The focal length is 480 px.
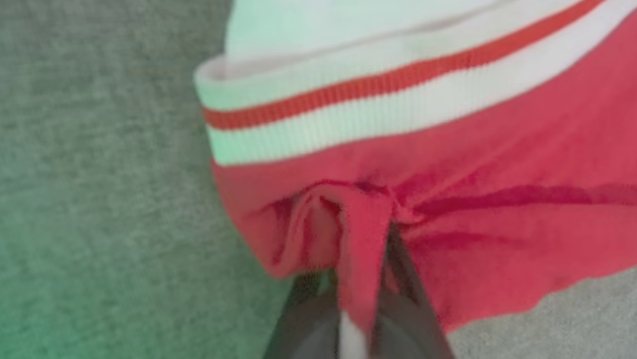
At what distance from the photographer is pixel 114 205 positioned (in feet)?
0.24

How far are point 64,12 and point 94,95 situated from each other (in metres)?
0.01

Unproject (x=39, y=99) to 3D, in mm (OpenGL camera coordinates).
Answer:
(-37, 11, -67)

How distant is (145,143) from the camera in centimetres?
7.4

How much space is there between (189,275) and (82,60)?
0.04m

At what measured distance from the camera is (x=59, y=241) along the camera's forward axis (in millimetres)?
71

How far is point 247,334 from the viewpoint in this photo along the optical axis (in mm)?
88

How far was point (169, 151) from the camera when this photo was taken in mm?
76

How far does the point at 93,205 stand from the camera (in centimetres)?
7.2

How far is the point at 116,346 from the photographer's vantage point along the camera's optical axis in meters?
0.08

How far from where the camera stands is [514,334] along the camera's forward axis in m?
0.13

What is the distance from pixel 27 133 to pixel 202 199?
0.083ft

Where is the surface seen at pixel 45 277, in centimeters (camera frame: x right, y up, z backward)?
(-3.8, -1.4, -7.1)

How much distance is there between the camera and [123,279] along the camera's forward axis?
0.08 metres

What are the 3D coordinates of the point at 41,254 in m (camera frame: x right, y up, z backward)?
(-0.039, -0.011, -0.071)

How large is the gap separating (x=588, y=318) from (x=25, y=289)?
6.04 inches

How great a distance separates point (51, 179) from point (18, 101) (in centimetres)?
1.1
